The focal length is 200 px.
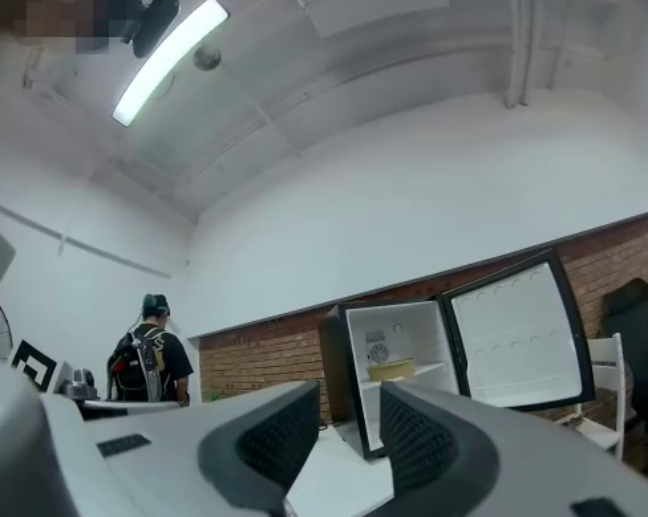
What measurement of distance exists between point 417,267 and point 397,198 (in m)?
0.538

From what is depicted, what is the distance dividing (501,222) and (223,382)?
261.5cm

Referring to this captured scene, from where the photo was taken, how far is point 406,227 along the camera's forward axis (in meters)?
1.256

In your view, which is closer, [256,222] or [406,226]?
[406,226]

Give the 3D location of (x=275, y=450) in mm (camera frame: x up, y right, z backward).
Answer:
(-77, -23, -60)

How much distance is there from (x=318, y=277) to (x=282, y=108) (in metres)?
1.603

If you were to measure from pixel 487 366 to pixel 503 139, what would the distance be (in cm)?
173.7

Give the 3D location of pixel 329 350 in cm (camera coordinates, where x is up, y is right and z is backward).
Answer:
(-33.2, 1.7, -67.4)

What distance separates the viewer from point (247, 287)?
171.9cm

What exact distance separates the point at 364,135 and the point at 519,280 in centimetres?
181.0

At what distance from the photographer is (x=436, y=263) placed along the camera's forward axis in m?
1.092

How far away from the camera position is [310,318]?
1.450m

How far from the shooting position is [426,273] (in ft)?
3.604

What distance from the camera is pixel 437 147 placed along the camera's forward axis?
1.367 metres

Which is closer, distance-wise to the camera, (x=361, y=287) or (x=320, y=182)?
(x=361, y=287)

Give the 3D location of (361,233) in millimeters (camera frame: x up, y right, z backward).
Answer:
(175, 262, -1387)

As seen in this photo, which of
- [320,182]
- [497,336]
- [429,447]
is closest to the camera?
[429,447]

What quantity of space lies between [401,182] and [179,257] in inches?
101.52

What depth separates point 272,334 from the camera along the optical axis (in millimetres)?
1552

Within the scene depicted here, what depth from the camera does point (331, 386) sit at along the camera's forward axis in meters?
0.666

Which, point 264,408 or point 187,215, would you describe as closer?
point 264,408

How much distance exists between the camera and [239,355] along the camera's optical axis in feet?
5.373

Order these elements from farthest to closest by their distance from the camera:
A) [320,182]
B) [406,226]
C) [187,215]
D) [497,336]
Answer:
[187,215] > [320,182] > [406,226] > [497,336]
